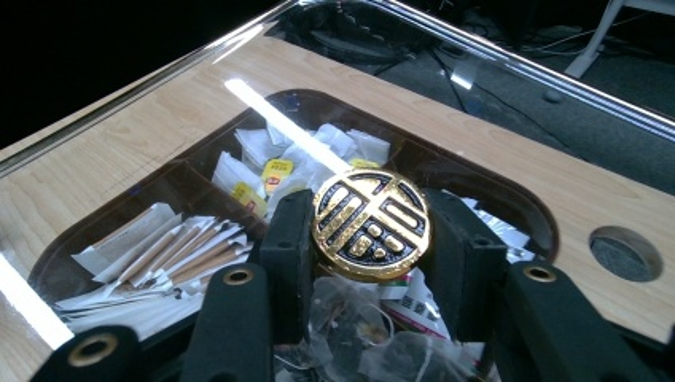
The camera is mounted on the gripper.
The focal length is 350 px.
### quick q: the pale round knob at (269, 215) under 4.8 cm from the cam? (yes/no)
I can't answer that: there isn't a pale round knob in the photo.

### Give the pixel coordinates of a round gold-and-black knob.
(370, 223)

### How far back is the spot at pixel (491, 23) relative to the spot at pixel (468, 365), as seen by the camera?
It's 160.2 cm farther away.

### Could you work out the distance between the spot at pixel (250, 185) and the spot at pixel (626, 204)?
Best guess: 32.0 cm.

